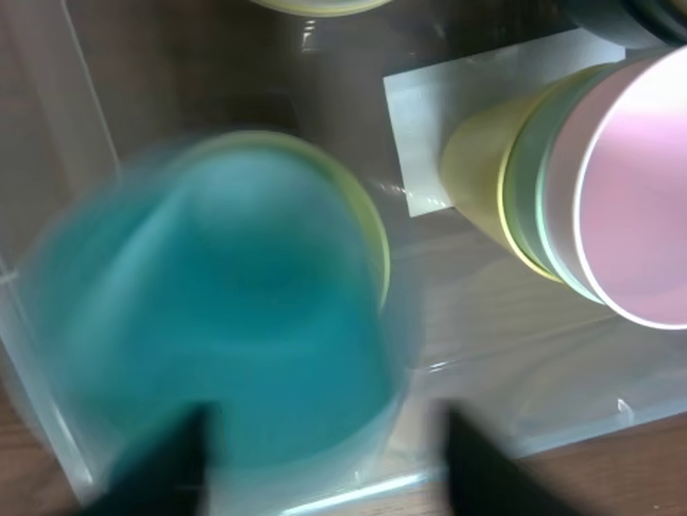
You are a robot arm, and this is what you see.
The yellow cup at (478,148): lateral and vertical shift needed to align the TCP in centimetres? 6.6 cm right and 3.0 cm up should do it.
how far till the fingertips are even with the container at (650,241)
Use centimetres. 5.3 cm more.
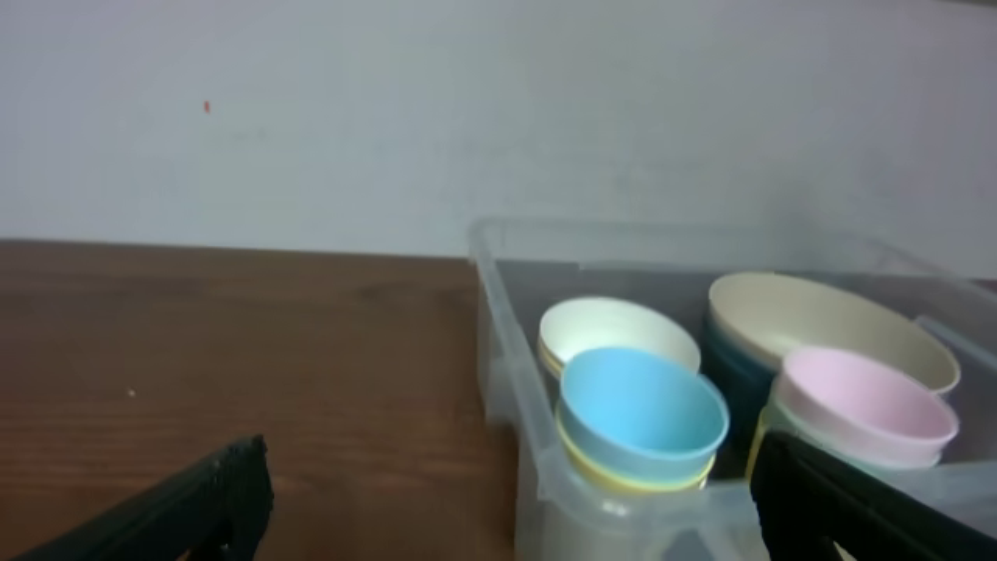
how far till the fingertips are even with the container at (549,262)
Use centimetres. 32.0 cm more.
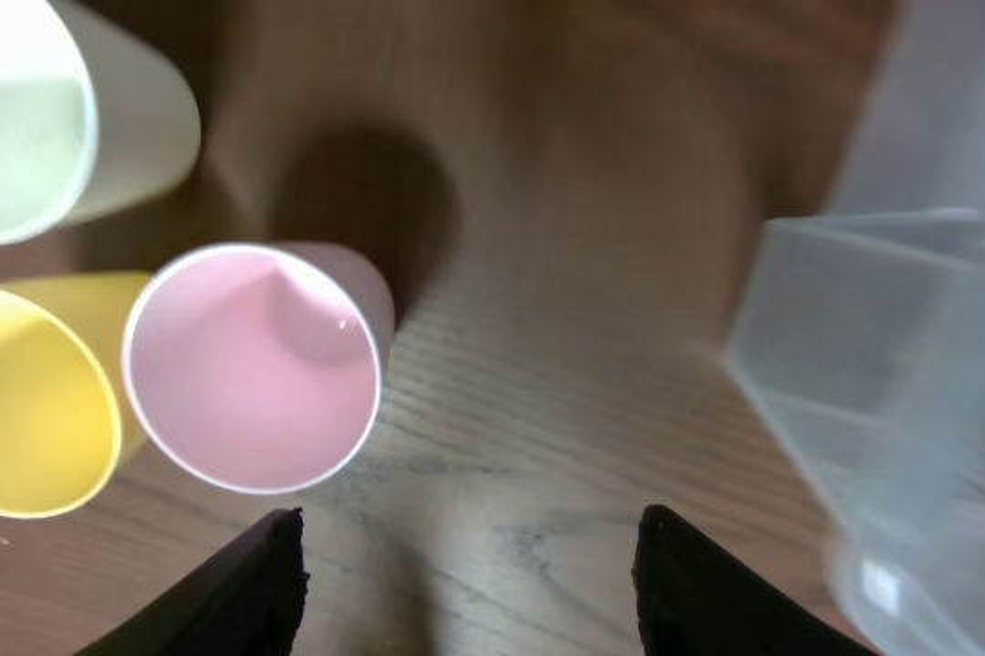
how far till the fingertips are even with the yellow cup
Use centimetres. 10.7 cm more.
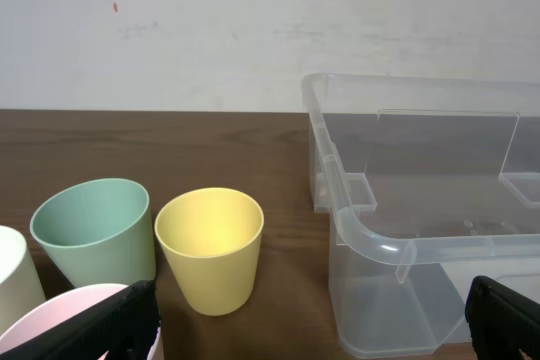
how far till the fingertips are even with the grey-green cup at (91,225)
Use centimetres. 15.5 cm more.
